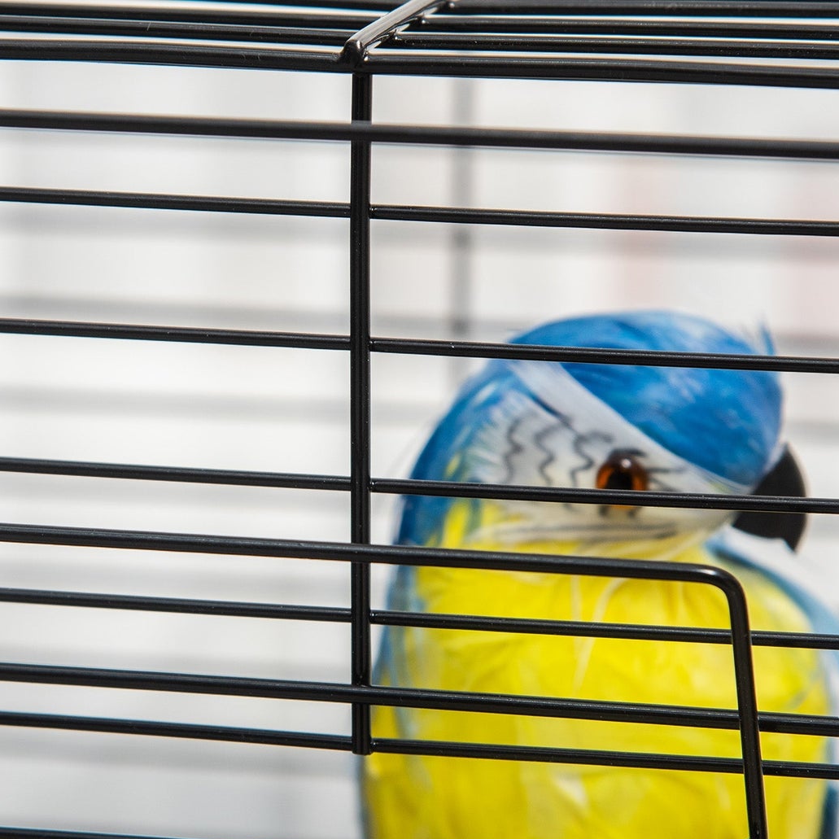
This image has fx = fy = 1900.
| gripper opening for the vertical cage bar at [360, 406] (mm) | 2 |
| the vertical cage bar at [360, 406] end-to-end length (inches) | 3.3 |
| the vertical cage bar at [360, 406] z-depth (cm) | 23.1 |
